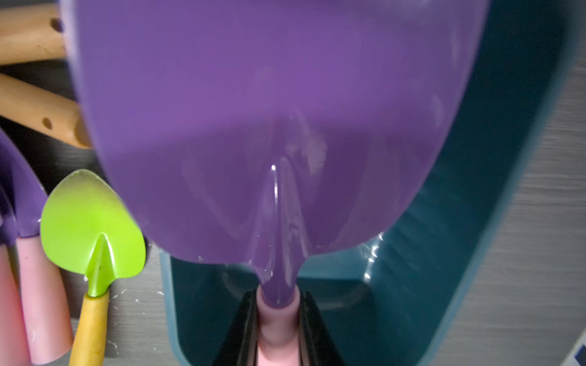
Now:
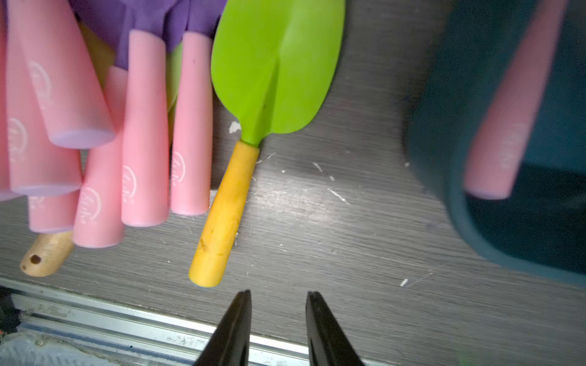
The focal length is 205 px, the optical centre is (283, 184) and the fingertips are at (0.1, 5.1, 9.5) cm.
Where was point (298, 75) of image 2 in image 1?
[121, 244]
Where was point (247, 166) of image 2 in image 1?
[96, 312]
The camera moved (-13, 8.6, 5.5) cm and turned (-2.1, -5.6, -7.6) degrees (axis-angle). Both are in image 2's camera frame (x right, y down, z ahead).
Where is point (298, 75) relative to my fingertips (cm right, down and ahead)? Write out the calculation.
Match in image 1: (121, 244)
Lens distortion: small
With the camera's turn undone = (121, 244) rotated by (2.1, 5.6, 7.6) degrees = (147, 213)
Shift in x = 147 - 298 = -151 px
Pixels from centre = 147 - 283 = -136 px
Depth = (focal length * move right - pixels from centre * move ahead) / shift = (205 * (-13) - (-136) * 5.5) / (-151) = (-2665 - (-748)) / (-151) = -1917 / (-151) = 12.7 cm
Right of the camera ≈ 1.0 cm
Down from the camera ≈ -6.2 cm
From the fingertips = (right, down, depth) - fingertips = (1.0, -6.2, 12.7) - (0.1, 5.1, 9.5) = (0.9, -11.3, 3.2) cm
Would closing now pinch that exact spot? no
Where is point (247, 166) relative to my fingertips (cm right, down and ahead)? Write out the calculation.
Match in image 1: (96, 312)
Lens distortion: small
With the camera's turn undone = (96, 312) rotated by (2.1, 5.6, 7.6) degrees = (120, 270)
Shift in x = 120 - 247 = -127 px
Pixels from centre = 120 - 283 = -163 px
Depth = (focal length * move right - pixels from centre * move ahead) / shift = (205 * (-13) - (-163) * 5.5) / (-127) = (-2665 - (-896.5)) / (-127) = -1768.5 / (-127) = 13.9 cm
Right of the camera = (x - centre x) * depth / focal length = (247 - 283) * 13.9 / 205 = -2.4 cm
Down from the camera = (y - centre y) * depth / focal length = (166 - 184) * 13.9 / 205 = -1.2 cm
From the fingertips = (right, down, depth) - fingertips = (-2.4, -1.2, 13.9) - (0.1, 5.1, 9.5) = (-2.5, -6.3, 4.4) cm
Would closing now pinch that exact spot? no
